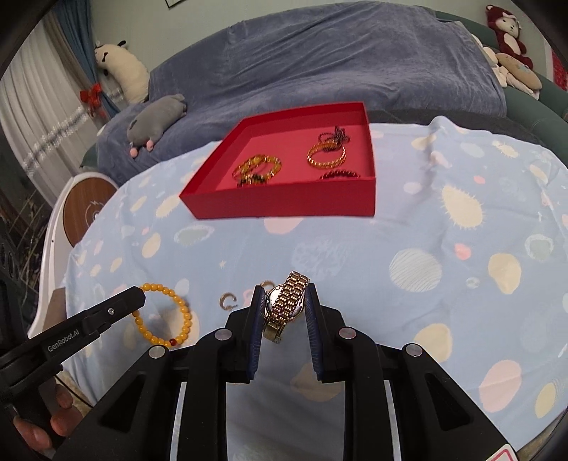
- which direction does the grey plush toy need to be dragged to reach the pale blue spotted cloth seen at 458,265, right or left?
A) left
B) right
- B
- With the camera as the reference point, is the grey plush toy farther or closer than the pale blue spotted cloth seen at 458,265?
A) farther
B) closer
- A
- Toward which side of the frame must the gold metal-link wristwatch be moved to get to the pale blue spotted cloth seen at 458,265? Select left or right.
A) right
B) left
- A
